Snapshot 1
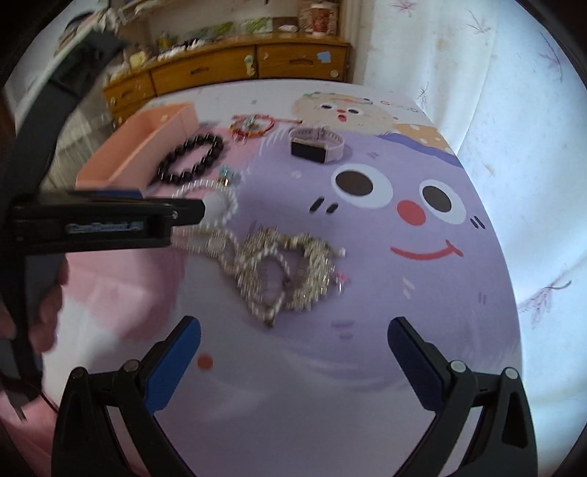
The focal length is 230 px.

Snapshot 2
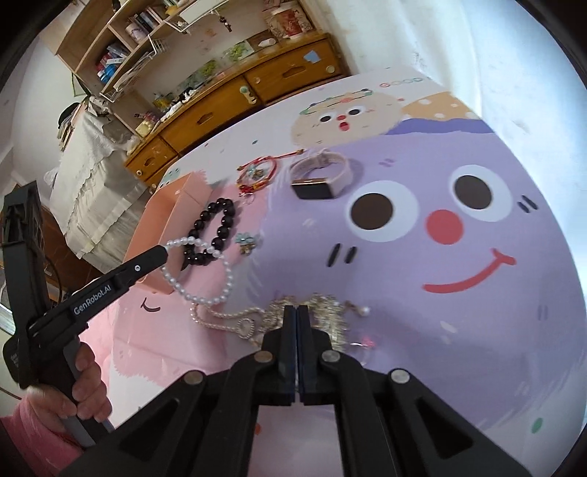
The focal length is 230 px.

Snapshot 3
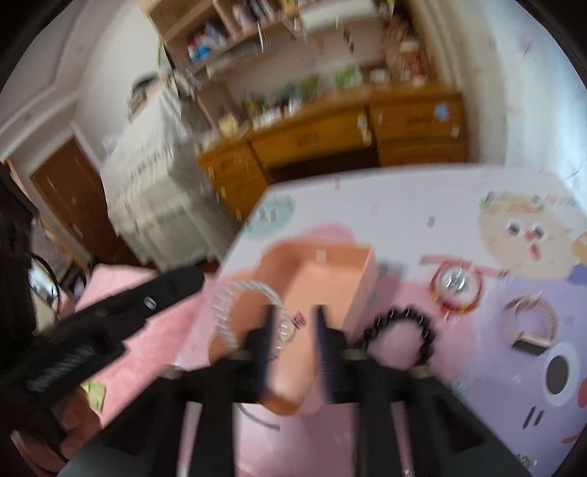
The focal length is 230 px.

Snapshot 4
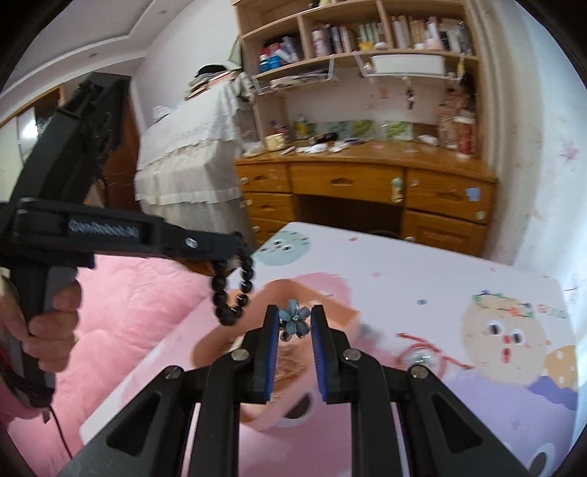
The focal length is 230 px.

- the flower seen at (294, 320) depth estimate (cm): 12.0
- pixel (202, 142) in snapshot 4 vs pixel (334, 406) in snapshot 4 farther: pixel (202, 142) in snapshot 4
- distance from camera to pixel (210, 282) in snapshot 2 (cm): 24.0
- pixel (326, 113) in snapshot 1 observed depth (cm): 30.3
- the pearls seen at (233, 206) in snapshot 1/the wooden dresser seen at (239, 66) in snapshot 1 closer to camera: pearls
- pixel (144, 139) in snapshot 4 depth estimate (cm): 172.9
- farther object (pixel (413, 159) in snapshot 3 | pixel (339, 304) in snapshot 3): pixel (413, 159) in snapshot 3
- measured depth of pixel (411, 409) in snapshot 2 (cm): 4.8
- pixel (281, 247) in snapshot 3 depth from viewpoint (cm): 28.2
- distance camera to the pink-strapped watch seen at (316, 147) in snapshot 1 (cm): 22.0
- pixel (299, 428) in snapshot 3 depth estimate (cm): 16.4
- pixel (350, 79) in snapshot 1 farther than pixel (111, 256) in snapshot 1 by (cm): 46.4
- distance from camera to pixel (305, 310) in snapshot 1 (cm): 15.9
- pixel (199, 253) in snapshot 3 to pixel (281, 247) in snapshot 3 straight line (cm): 140.2
